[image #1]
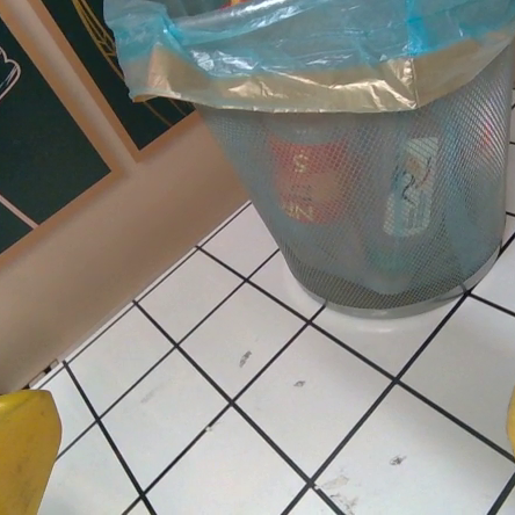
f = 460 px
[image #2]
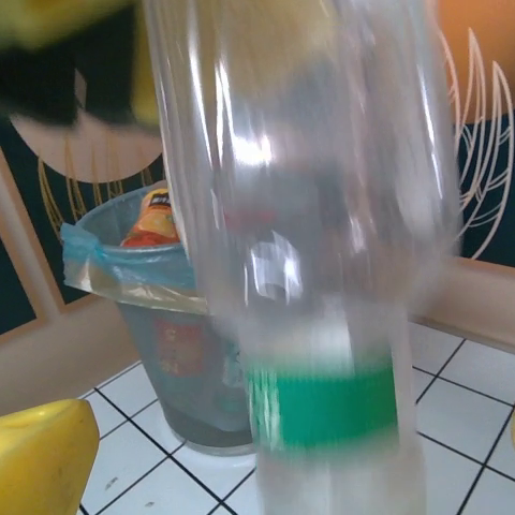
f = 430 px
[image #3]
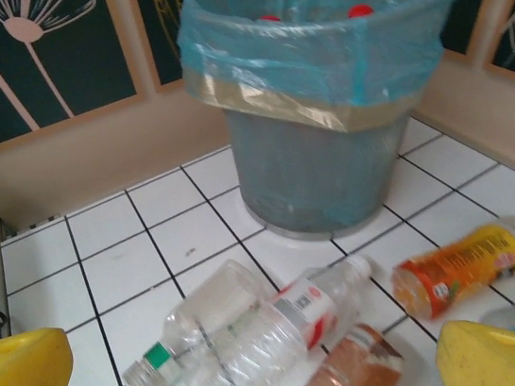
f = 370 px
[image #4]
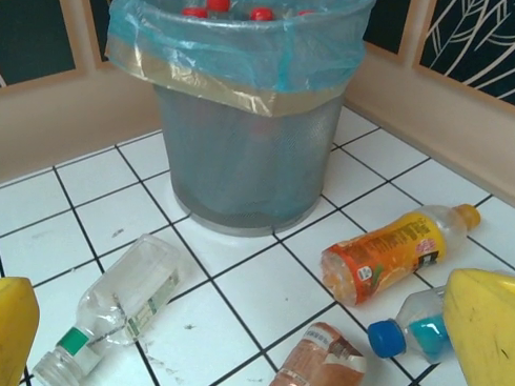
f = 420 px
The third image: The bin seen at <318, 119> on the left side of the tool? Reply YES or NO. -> NO.
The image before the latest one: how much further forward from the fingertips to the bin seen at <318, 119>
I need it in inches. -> 10.4
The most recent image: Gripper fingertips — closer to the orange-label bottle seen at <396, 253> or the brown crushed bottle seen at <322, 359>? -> brown crushed bottle
